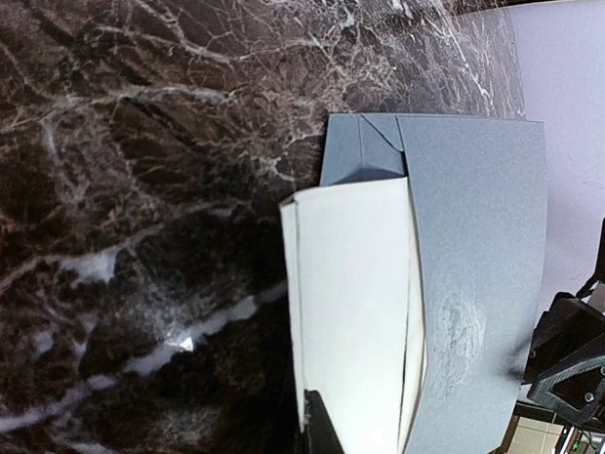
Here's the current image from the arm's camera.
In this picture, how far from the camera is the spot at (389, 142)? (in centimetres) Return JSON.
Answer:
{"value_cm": 11.6}
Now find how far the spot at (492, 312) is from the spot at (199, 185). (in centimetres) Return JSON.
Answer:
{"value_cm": 15.0}
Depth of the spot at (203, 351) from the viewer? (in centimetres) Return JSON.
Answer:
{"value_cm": 7.6}
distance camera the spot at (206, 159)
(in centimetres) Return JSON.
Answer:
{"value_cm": 7.4}
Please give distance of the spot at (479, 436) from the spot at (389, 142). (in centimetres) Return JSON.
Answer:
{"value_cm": 18.8}
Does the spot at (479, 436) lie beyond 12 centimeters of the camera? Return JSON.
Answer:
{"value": true}
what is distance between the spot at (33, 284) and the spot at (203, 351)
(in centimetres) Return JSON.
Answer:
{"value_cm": 4.3}
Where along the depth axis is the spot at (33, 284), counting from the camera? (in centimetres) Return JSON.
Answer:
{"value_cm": 4.8}
